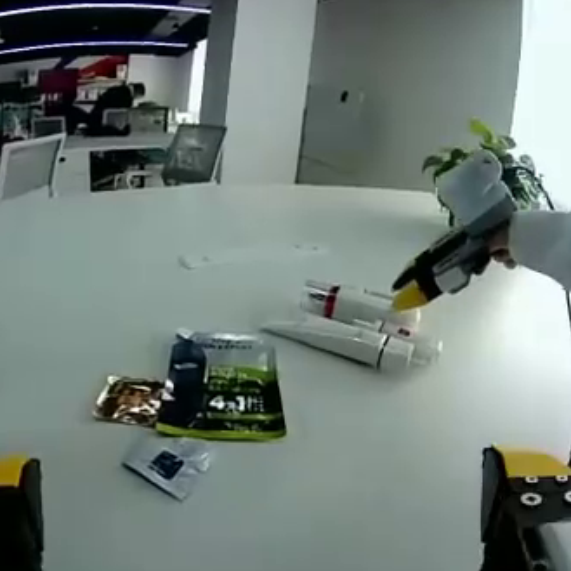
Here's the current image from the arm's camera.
1. Calling sorted(objects, key=lambda o: o.y) on pixel coordinates with y pointing down, which is last, the green packet @ (223, 393) or the potted plant?
the green packet
2. Scanning the photo from the right edge inward, does the green packet @ (223, 393) show up earlier than the potted plant?
no
3. If the potted plant and the green packet @ (223, 393) were lined up directly in front of the lens without changing how far each is from it, which would stay fully visible, the potted plant or the green packet @ (223, 393)?
the green packet
4. Held up as a printed transparency and seen from its printed side, which side of the potted plant would the green packet @ (223, 393) be on, right or left?
left
5. Scanning the photo bottom row first and moving up, which gets encountered earlier, the green packet @ (223, 393) or the potted plant?
the green packet
